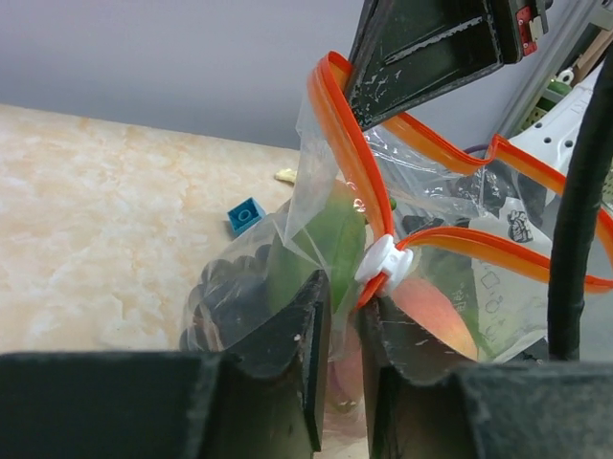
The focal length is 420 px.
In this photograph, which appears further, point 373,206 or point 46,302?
point 46,302

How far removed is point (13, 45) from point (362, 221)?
55.9 centimetres

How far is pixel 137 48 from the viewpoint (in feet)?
1.77

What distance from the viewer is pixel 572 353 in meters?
0.10

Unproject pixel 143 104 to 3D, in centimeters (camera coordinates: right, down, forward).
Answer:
(-22.2, -17.1, 58.4)

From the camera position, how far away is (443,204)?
217 millimetres

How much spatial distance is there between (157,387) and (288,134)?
2.154 ft

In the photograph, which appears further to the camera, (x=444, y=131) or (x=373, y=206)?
(x=444, y=131)

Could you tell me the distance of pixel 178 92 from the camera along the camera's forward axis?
58.6 centimetres

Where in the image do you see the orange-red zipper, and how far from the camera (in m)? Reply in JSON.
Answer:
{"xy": [504, 253], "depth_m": 0.144}

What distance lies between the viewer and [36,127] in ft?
1.58

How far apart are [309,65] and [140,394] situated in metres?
0.62

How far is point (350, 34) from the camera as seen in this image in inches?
22.99

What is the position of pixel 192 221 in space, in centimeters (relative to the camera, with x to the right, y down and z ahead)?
(-11.5, -0.8, 43.6)

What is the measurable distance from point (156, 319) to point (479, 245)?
0.27m

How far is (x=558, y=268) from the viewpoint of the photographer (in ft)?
0.30

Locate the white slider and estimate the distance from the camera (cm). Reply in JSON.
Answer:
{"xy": [386, 260], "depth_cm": 11.6}

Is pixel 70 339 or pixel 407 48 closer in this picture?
pixel 407 48

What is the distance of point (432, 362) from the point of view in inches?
2.76
